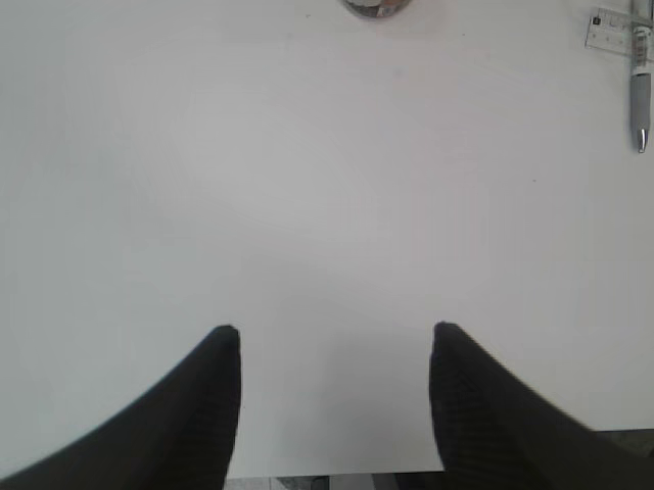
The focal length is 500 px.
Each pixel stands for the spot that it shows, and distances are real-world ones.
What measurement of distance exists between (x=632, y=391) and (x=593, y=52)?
0.808ft

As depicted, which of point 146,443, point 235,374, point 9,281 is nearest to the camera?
point 146,443

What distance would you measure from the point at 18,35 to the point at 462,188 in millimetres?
326

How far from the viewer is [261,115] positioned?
13.92 inches

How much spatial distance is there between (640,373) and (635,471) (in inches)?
14.32

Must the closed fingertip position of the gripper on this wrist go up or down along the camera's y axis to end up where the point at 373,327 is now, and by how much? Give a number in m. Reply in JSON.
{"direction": "down", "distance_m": 0.039}

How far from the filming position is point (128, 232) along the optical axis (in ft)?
1.151

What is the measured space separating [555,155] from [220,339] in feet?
1.067

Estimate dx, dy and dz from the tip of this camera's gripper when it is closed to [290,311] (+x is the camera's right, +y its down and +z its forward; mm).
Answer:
(-28, 28, 235)

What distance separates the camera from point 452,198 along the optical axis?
36.0 centimetres

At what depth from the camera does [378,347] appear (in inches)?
14.13

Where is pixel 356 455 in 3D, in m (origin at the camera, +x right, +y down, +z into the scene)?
(0.020, 0.161, 0.359)

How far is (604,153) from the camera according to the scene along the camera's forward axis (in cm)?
36.4

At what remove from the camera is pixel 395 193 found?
35.8 cm

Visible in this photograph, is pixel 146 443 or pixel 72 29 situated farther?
pixel 72 29

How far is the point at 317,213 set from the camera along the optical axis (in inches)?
14.02

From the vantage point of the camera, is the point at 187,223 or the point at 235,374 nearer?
the point at 235,374

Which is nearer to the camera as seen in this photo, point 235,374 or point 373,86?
point 235,374

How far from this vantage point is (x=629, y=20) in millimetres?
365

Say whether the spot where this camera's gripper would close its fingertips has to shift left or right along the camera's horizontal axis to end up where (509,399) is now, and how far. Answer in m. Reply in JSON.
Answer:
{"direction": "right", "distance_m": 0.028}

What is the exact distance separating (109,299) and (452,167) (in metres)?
0.257

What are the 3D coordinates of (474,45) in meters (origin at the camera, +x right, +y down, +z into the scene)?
(0.104, -0.130, 0.360)

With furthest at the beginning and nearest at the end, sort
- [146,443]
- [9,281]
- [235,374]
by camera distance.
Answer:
[9,281] → [235,374] → [146,443]

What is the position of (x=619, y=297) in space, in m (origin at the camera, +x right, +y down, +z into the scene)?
(0.211, 0.050, 0.366)

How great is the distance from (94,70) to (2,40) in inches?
2.62

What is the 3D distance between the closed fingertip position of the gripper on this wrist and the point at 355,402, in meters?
0.256

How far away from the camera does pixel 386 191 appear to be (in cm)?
35.8
